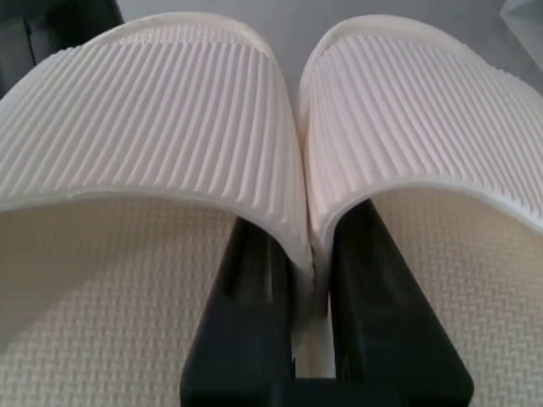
Query: Where along the depth axis is the surface at (539, 5), counting from the camera?
Result: 57.0 cm
Query: Need depth of the surface at (414, 12) from the camera.
Result: 78.7 cm
Query: Estimate the distance between the camera and the surface at (518, 42).
Result: 65.9 cm
